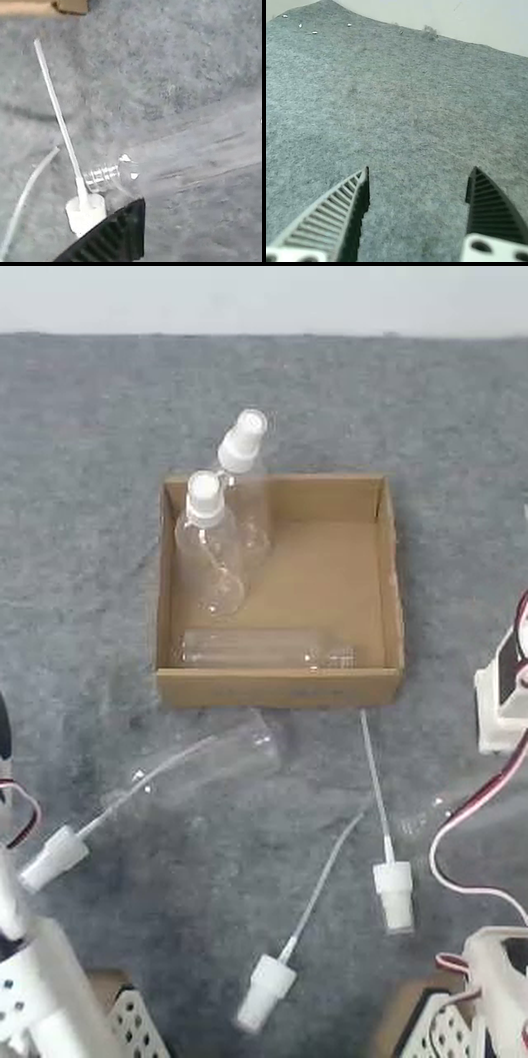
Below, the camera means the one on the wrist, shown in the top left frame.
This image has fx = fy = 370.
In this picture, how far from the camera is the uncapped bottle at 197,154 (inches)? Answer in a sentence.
The distance from the camera to the uncapped bottle at 197,154 is 9.1 in.
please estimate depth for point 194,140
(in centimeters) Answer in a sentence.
Looking through the camera, point 194,140 is about 23.1 cm away.
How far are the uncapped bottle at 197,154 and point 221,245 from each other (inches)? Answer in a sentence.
The distance separating the uncapped bottle at 197,154 and point 221,245 is roughly 2.7 in.
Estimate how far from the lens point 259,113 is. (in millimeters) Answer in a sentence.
In camera coordinates, point 259,113 has a depth of 220 mm.
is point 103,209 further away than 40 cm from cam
Nope.
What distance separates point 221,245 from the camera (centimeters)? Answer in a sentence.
The camera sees point 221,245 at a depth of 24.5 cm.
